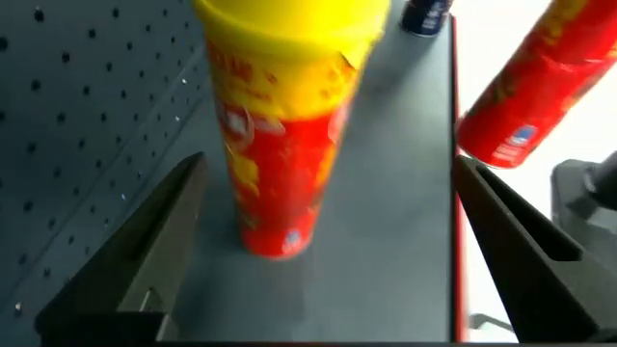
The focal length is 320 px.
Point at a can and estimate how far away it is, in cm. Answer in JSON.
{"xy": [422, 23], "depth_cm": 44.6}
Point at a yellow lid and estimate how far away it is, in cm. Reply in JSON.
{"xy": [301, 28], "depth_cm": 9.4}
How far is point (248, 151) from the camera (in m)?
0.145
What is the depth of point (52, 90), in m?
0.185
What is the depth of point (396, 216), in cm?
29.5
